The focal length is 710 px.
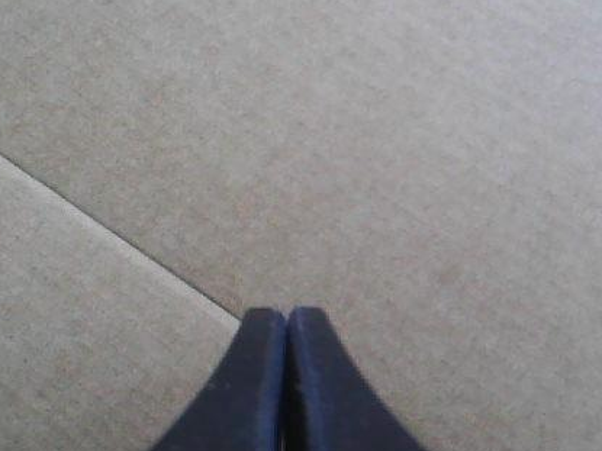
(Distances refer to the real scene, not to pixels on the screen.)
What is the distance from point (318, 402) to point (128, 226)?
0.127 m

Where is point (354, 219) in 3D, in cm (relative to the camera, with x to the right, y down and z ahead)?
(1.4, -0.2, 19.0)

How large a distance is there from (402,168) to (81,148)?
0.093 metres

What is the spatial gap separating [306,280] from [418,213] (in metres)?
0.034

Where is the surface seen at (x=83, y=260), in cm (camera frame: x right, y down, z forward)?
(-6.3, 1.0, 20.8)

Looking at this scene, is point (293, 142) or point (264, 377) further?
point (293, 142)

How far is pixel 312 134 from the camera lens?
0.631ft

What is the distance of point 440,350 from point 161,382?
0.077 m

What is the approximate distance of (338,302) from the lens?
0.626 ft

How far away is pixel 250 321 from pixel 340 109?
9.3cm

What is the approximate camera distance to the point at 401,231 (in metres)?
0.188

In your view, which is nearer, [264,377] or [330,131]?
[264,377]

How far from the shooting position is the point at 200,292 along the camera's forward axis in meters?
0.201

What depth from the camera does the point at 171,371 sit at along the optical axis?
0.203 m

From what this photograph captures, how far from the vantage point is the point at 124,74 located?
0.203 meters

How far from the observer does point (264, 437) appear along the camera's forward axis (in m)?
0.082

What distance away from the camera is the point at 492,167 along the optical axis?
18.5cm

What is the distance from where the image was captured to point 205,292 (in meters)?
0.200

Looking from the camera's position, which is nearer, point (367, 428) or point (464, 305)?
point (367, 428)

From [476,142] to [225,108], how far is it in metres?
0.068

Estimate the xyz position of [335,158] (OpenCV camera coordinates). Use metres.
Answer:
(0.009, -0.018, 0.191)
